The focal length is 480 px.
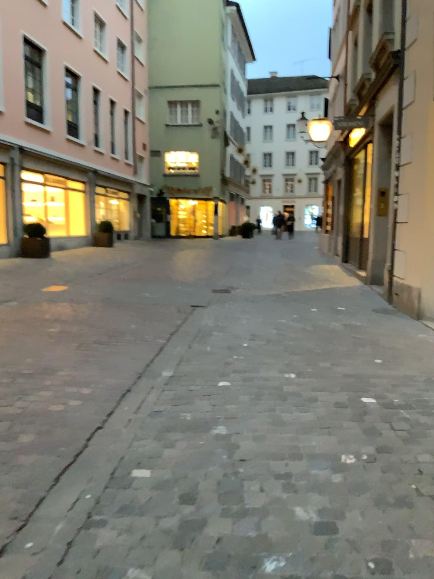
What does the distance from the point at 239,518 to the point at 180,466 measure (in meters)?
0.52

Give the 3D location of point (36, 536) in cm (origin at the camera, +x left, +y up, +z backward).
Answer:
(72, -101, -191)

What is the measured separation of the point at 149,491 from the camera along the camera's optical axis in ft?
7.29

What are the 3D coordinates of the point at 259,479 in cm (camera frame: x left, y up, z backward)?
(-21, -94, -230)

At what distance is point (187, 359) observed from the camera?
4227mm

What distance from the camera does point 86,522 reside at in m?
2.00

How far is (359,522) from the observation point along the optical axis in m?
1.96

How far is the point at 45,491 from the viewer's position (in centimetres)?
222

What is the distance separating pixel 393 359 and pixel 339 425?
1.47 m

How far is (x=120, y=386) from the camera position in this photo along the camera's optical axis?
11.7ft

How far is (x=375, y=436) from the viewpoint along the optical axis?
273 cm

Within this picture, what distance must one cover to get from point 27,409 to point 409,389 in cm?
261

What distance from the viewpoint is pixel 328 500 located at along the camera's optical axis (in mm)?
2117

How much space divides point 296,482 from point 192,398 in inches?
47.9

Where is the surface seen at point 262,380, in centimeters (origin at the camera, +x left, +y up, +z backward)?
(-36, -75, -370)

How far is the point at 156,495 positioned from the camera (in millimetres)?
2186
